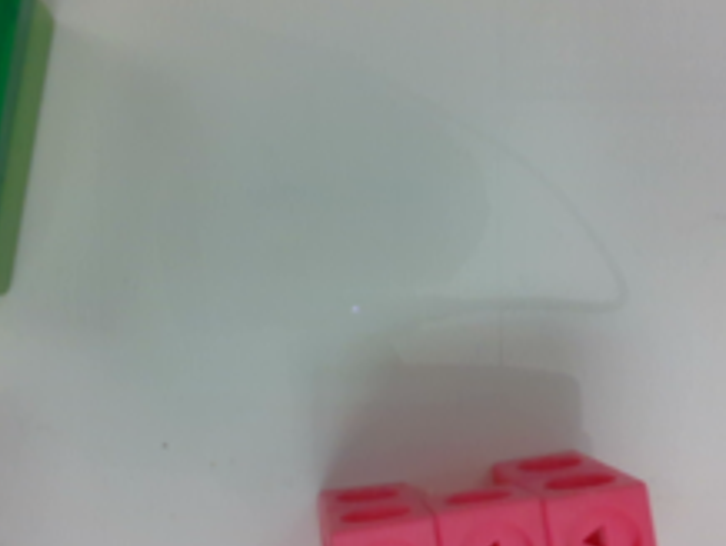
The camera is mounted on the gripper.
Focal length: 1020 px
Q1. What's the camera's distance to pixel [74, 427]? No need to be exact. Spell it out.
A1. twenty-one centimetres

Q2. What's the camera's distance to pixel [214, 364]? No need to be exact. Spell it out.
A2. twenty-one centimetres

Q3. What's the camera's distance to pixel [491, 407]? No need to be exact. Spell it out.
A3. twenty-two centimetres

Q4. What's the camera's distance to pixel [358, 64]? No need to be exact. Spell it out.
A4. twenty-two centimetres

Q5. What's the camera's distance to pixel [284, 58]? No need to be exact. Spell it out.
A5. twenty-one centimetres

